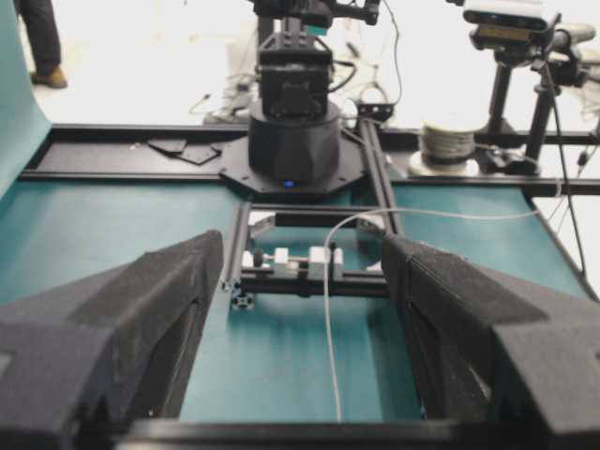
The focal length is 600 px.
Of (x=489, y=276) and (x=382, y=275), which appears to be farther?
(x=382, y=275)

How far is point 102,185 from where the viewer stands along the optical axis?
811 millimetres

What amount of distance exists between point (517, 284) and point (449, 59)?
9.310ft

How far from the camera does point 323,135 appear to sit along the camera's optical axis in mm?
764

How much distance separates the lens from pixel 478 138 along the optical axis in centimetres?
90.2

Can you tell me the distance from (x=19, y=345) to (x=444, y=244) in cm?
64.7

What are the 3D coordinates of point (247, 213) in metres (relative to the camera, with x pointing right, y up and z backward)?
(-0.049, 0.009, -0.688)

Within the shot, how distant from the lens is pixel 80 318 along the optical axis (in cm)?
9.4

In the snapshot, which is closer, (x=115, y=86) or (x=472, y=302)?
(x=472, y=302)

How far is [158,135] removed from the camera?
0.944 meters

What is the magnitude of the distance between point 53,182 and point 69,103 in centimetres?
206.4

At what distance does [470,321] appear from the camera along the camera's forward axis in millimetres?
105

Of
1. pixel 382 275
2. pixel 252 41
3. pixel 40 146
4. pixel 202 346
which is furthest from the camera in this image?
pixel 252 41

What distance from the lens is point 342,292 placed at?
1.929 feet

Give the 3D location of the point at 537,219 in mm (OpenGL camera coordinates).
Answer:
(310, 1, -745)

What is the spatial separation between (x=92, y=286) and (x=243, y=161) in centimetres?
72.8

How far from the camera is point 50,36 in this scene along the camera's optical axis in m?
2.875

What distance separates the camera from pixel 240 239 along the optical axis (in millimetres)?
642

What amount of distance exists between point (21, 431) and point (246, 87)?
280.8 cm

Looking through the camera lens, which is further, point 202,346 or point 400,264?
point 202,346

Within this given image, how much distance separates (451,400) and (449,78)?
256.3 centimetres

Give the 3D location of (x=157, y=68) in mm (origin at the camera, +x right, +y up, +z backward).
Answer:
(-698, 799, -3134)

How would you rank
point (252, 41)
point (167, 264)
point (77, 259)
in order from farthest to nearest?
point (252, 41) > point (77, 259) > point (167, 264)
